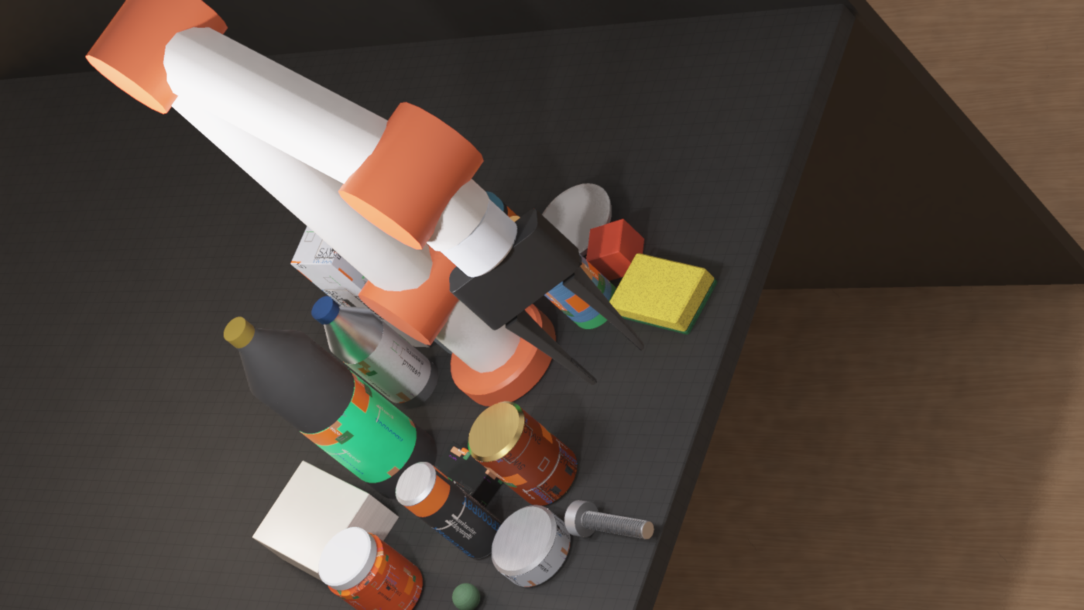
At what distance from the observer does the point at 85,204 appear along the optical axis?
4.165 metres

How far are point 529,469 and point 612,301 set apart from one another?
0.235 m

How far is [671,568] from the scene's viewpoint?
13.319ft

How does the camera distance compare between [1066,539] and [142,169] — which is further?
[142,169]

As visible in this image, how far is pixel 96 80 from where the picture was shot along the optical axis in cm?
431.0

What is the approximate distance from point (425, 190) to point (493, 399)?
608mm

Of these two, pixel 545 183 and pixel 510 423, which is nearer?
pixel 510 423

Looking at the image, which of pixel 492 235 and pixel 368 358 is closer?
pixel 492 235

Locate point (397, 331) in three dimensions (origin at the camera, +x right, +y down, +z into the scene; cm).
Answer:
(-16.9, 3.1, 358.8)

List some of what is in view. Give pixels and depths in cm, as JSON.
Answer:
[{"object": "jar", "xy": [368, 572], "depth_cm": 332.8}, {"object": "bottle", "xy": [377, 353], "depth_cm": 348.6}]

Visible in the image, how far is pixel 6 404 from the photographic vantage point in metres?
4.030

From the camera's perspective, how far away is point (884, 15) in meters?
4.377

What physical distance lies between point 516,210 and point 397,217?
0.757 metres

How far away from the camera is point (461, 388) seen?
3.476 m

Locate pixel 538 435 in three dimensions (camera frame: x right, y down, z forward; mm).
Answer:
(-4, 140, 3294)

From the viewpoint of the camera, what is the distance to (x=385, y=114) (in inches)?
152.75

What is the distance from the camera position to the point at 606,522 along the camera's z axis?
3.241 metres

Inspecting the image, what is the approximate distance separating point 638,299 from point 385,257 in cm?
29.4
